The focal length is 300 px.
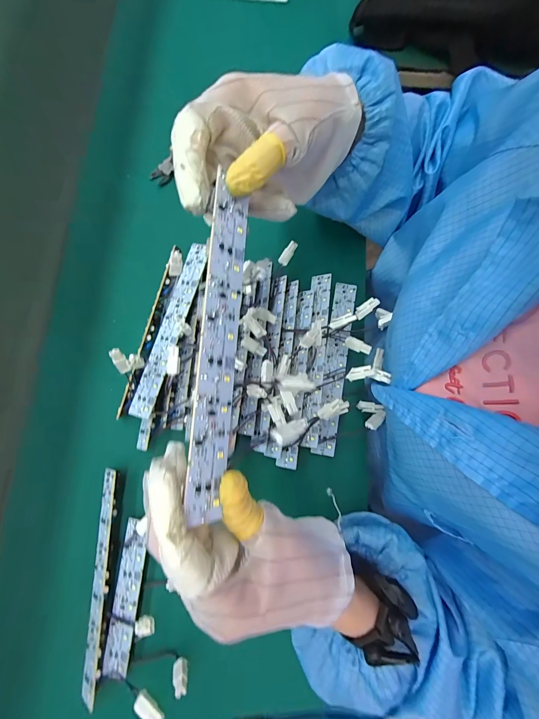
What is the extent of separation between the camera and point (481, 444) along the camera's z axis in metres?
0.17

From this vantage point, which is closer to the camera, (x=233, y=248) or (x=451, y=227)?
(x=233, y=248)

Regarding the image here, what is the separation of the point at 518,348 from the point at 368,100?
203 millimetres

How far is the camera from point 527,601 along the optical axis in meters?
0.20

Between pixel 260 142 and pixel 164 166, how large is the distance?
282mm

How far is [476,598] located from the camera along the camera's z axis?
0.712 feet

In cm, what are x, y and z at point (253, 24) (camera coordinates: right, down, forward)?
(-2.6, -52.7, 47.7)

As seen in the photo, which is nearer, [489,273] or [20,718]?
[489,273]

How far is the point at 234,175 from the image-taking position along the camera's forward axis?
0.17 meters

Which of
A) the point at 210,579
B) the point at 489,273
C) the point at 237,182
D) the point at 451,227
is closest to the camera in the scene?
the point at 210,579

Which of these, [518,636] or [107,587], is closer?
[518,636]

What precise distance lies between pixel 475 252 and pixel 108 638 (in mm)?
452

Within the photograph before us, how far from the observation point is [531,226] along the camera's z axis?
0.565 feet

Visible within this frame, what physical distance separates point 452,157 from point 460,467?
0.30 m

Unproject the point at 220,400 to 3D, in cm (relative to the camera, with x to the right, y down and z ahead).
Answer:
(-2.6, 2.2, 16.3)

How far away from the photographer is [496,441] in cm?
16.1

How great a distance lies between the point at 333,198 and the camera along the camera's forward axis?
11.10 inches

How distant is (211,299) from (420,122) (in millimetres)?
308

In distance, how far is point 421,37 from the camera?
1.367 ft

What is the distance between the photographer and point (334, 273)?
40.3 centimetres

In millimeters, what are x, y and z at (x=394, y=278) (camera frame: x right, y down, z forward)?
(147, -95, 355)

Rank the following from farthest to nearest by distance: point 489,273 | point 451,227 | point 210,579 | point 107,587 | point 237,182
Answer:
point 107,587 > point 451,227 > point 489,273 > point 237,182 > point 210,579

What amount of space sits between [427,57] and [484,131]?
30.3cm
